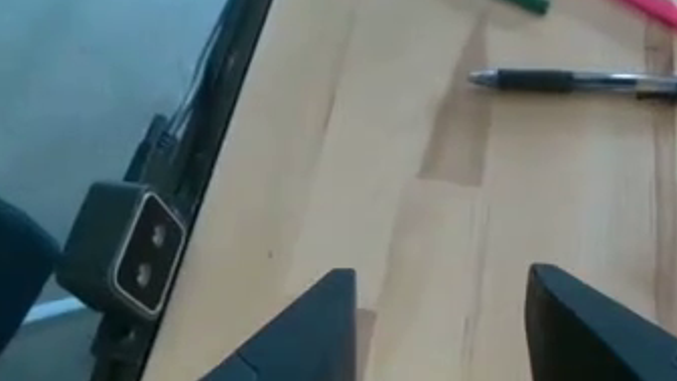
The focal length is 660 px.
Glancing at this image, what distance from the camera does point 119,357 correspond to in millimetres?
288

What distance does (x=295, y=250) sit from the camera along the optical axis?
306 millimetres

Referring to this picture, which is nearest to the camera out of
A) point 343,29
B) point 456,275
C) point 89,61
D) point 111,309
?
point 111,309

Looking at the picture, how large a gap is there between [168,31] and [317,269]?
1189 mm

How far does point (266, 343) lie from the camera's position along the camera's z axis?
7.7 centimetres

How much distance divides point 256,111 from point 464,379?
0.17 metres

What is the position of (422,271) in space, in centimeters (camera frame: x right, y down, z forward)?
(3.8, 3.7, 29.7)

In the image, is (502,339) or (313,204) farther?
(313,204)

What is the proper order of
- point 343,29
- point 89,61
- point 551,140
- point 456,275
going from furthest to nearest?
point 89,61
point 343,29
point 551,140
point 456,275

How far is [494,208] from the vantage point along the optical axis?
0.31m

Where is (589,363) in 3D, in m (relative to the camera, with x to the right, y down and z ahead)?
(0.030, 0.020, 0.075)

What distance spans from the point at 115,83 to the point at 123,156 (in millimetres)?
173

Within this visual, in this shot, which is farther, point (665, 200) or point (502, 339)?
point (665, 200)

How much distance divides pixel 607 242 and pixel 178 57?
118.0 cm

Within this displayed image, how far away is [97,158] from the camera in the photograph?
1253 millimetres

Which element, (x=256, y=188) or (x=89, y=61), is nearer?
(x=256, y=188)

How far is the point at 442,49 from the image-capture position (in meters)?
0.35

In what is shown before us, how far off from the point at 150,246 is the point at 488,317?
0.15m

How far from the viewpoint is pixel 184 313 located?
0.973ft

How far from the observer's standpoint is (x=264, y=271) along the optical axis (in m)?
0.30

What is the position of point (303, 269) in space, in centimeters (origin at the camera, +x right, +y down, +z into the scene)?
(-1.6, 3.6, 30.2)

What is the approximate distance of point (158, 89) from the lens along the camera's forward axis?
1313 millimetres

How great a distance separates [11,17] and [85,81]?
0.26 m
